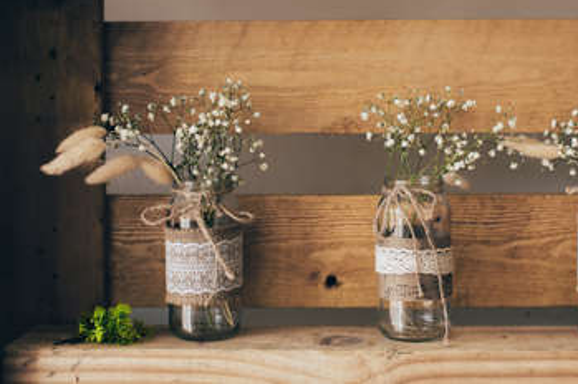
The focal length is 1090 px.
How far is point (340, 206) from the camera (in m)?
1.040
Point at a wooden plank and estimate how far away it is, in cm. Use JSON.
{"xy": [404, 58], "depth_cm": 103.8}
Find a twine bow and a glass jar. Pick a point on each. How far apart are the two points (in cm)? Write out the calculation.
Twine bow: pixel (423, 216), depth ~ 97.1 cm
Glass jar: pixel (413, 260), depth ~ 95.9 cm
Gap across the image ~ 3.9 cm
Depth gap = 97.1 - 95.9 = 1.2 cm
Straight-line distance = sqrt(gap across the image**2 + depth gap**2) = sqrt(3.9**2 + 1.2**2) = 4.1 cm
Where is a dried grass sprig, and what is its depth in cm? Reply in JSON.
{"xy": [75, 156], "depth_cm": 92.3}
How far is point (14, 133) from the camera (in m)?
1.036
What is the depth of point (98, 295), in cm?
104.2
